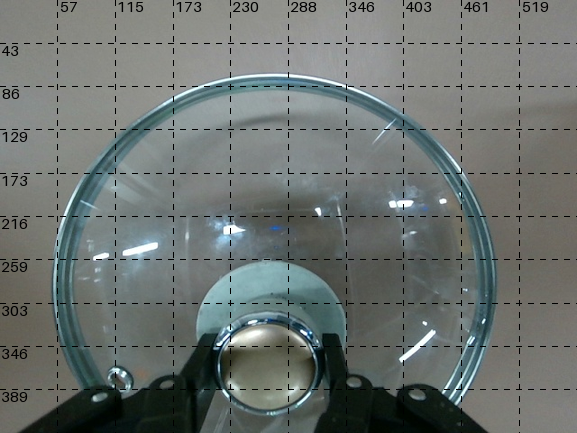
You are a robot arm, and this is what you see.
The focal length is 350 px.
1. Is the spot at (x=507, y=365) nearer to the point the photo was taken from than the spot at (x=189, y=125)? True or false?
false
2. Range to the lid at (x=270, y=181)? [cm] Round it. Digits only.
24
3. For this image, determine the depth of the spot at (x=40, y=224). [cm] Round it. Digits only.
25
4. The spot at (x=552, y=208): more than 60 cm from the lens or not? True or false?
false
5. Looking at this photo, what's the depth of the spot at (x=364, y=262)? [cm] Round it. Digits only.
24
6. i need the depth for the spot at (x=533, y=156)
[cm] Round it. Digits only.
24
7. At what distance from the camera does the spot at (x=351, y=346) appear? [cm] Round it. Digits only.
24
